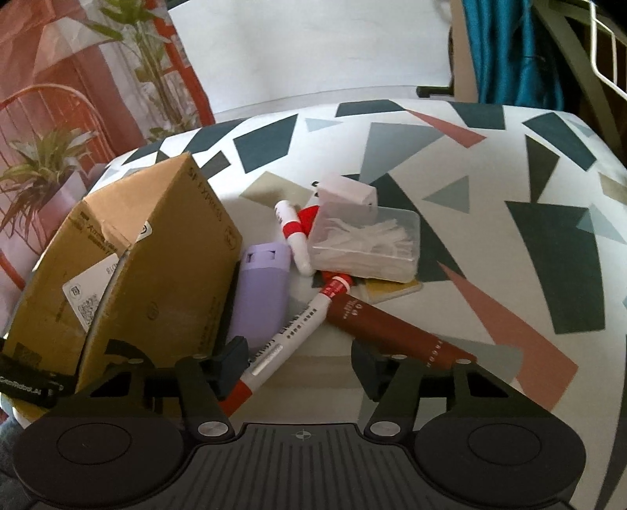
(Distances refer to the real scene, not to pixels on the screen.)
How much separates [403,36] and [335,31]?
0.44m

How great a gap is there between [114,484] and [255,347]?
6.14 inches

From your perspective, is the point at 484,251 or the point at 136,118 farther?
the point at 136,118

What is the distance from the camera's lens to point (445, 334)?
7.09 inches

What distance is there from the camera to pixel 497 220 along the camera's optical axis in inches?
8.75

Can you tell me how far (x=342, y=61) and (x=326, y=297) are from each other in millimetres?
2006

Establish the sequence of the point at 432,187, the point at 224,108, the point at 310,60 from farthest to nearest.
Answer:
the point at 224,108 > the point at 310,60 > the point at 432,187

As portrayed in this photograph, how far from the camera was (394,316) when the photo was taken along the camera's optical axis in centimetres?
19.8

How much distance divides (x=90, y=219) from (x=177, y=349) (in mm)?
185

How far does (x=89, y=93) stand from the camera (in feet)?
1.52

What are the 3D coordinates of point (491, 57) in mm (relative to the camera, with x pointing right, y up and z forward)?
(290, 336, 286)

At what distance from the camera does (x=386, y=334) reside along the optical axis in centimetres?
17.3

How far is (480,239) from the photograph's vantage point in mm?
216

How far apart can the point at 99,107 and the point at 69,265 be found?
578 millimetres

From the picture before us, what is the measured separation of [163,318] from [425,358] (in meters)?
0.15

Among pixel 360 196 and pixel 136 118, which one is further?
pixel 136 118

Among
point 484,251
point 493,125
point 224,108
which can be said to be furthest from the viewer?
point 224,108

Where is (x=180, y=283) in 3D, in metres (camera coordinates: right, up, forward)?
(-0.076, -0.005, 0.173)

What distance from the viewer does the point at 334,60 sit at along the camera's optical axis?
1573mm

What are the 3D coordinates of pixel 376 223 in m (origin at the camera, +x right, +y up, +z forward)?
(0.055, 0.040, 0.212)

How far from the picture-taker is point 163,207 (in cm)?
15.9

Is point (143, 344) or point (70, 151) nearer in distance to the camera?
point (143, 344)

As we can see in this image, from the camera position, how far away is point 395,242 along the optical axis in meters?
0.20
